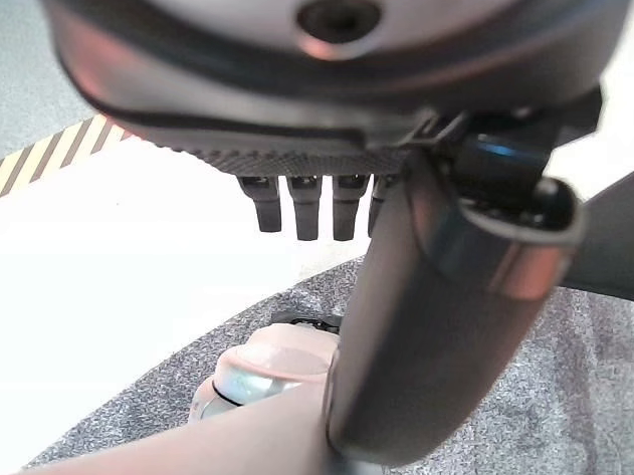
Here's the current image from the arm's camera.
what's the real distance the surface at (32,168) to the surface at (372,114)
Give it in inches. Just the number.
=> 30.5
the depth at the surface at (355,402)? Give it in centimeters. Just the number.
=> 9.2
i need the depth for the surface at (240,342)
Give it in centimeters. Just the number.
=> 49.2
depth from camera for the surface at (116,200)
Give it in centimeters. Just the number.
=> 56.7
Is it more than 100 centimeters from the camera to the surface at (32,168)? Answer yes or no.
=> No
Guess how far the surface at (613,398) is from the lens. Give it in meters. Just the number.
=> 0.458
